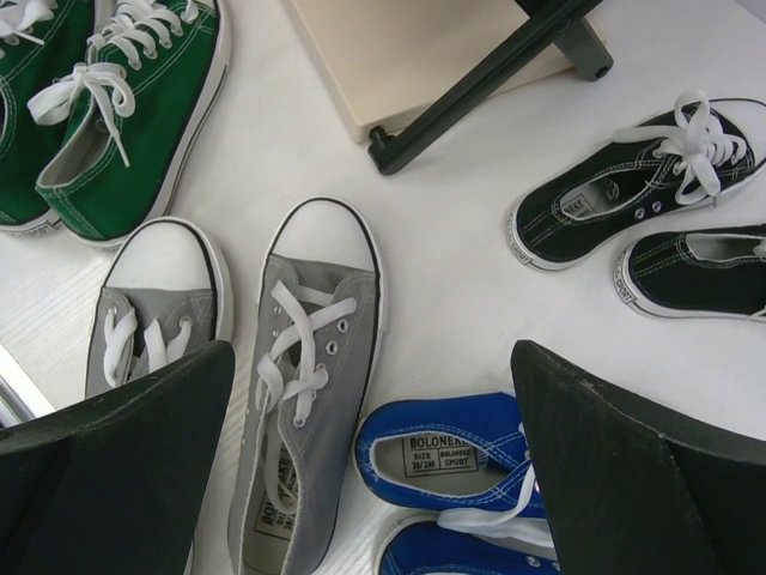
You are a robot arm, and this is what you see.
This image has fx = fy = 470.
- If a person looks straight into the lens, is the grey shoe at 323,296 on their left side relative to the green shoe at 137,104?
= yes
- If the green shoe at 137,104 slid into the grey shoe at 323,296, which way would the grey shoe at 323,296 get knocked from the camera's view, right or left?
= right
